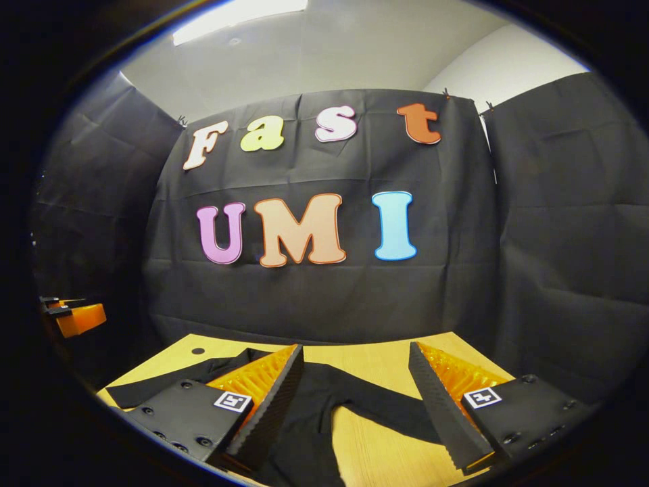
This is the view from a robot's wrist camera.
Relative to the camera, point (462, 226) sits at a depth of 801 mm.
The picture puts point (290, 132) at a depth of 921 mm.
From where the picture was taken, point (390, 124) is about 866 mm away.
